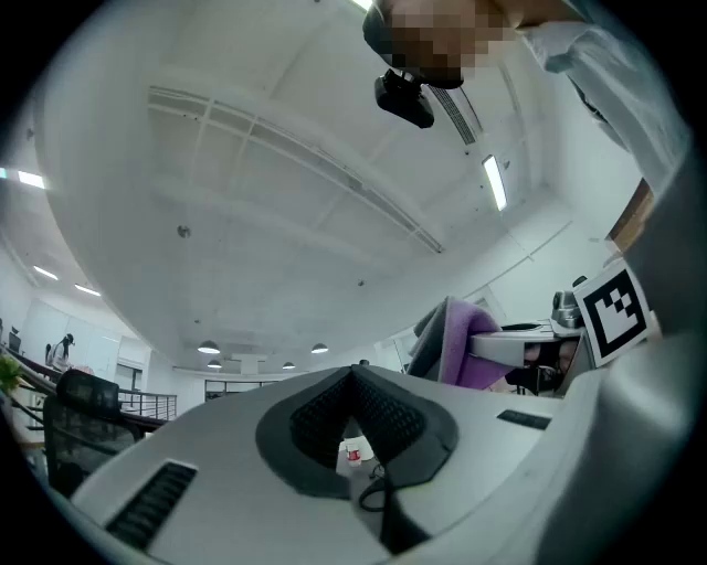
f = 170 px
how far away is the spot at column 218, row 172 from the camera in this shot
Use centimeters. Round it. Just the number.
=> 158
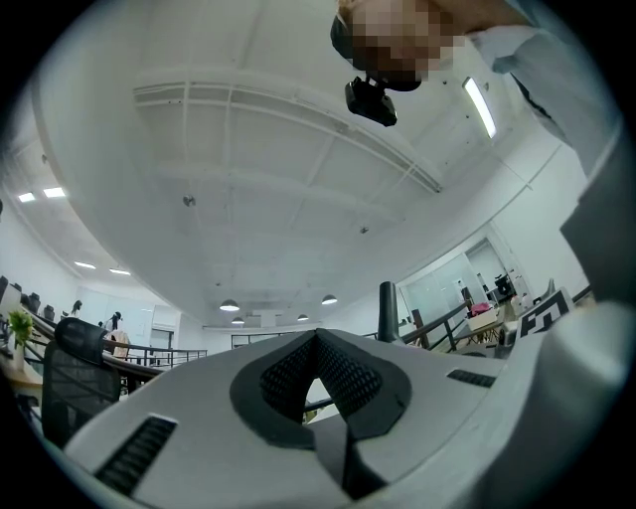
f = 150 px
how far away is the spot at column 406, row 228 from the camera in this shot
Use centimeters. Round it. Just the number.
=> 354
